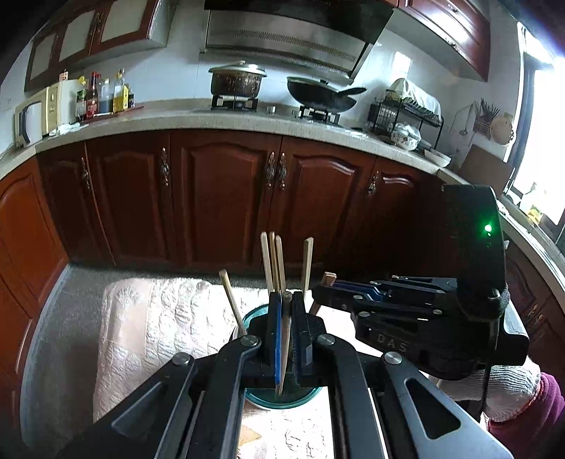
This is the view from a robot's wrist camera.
1. Please verify whether the lens is less than 50 cm from the white quilted cloth at (x=159, y=335).
Yes
2. Who is nearer to the camera, the teal cup at (x=283, y=399) or point (x=399, y=257)?
teal cup at (x=283, y=399)
3. Judge whether point (x=385, y=100) lies more than 160 cm away from the camera.
No
4. Distance of the teal cup at (x=283, y=399) relative to the white quilted cloth at (x=159, y=335)? (Unit: centimeters) Number only.
22
5. which is deeper point (x=157, y=292) or point (x=237, y=98)
point (x=237, y=98)
6. What's the range from the camera to point (x=291, y=81)? (Unit: centimeters) Number only.
76
7. Camera distance of point (x=217, y=187)? (Unit: centimeters) Number only.
78
8. I want to know how far point (x=119, y=256) is from the camera. (Unit: centimeters) Number only.
89
